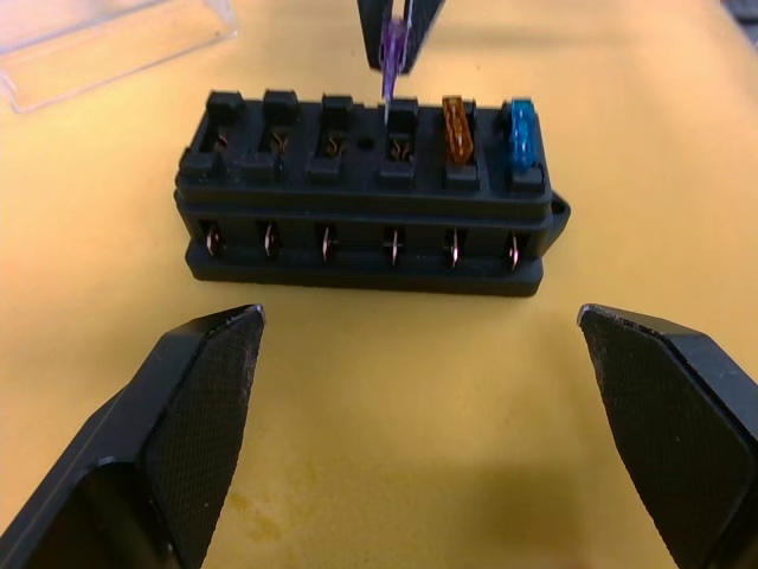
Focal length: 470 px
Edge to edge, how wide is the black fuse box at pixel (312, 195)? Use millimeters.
I'd say 48 mm.
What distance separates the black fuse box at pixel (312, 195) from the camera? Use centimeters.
Looks like 10.9 cm.
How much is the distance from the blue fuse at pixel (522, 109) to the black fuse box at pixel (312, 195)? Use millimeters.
Best guess: 55 mm.
